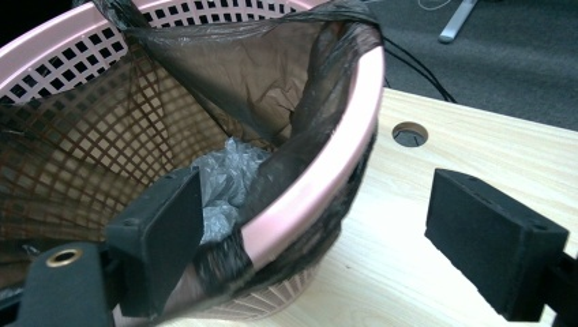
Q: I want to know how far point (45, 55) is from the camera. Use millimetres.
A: about 222 mm
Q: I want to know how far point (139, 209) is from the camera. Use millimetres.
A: about 70 mm
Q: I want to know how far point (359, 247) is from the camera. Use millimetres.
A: about 348 mm
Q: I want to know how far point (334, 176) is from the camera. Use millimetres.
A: about 111 mm
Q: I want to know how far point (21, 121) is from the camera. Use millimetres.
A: about 219 mm
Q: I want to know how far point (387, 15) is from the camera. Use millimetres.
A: about 1706 mm
